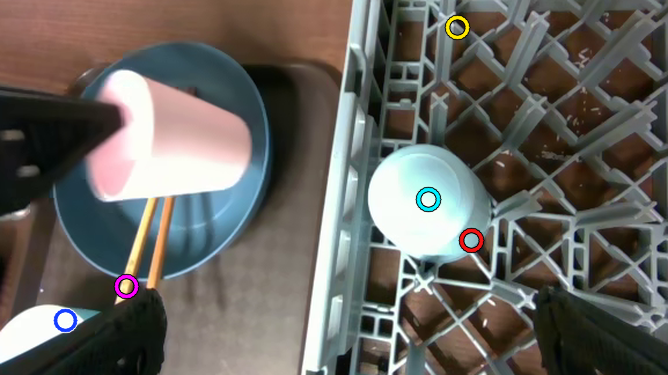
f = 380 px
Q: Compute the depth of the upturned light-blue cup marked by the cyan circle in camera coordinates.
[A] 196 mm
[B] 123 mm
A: [A]
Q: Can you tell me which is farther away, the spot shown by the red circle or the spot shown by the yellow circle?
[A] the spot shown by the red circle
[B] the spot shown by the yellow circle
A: [B]
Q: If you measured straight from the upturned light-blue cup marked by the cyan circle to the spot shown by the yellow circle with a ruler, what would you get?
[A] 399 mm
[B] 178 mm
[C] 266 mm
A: [B]
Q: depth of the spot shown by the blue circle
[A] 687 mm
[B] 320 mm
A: [B]
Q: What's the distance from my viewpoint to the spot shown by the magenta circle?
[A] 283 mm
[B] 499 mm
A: [A]
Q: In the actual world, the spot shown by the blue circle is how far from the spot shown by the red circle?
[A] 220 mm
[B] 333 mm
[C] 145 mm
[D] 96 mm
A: [B]
